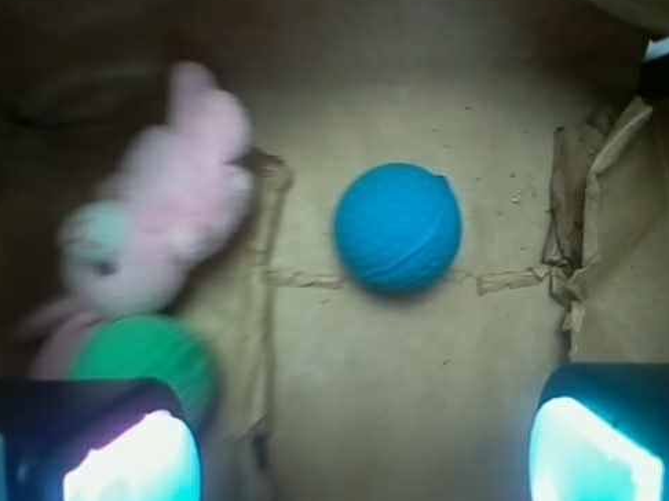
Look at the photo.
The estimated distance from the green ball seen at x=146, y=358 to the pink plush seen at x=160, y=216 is 0.04 meters.
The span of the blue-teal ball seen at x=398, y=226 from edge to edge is 0.04 meters.
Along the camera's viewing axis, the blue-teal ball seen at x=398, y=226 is 0.13 meters out.
